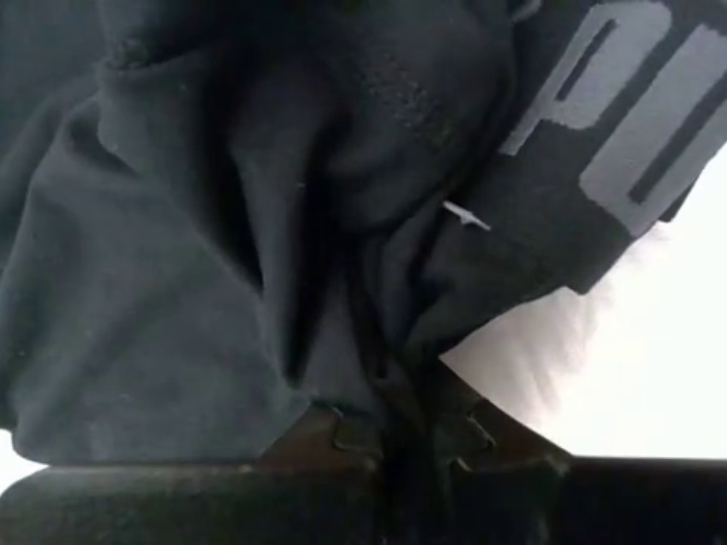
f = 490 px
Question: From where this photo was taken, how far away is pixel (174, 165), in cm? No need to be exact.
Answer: ~11 centimetres.

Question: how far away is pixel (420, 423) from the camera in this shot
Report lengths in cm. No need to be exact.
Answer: ~7 centimetres.

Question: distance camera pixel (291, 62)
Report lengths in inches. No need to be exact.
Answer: ~4 inches.

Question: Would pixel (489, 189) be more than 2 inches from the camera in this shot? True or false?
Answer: True.

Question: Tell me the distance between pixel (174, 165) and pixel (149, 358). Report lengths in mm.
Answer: ~61 millimetres.

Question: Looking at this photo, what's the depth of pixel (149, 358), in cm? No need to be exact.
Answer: ~14 centimetres.

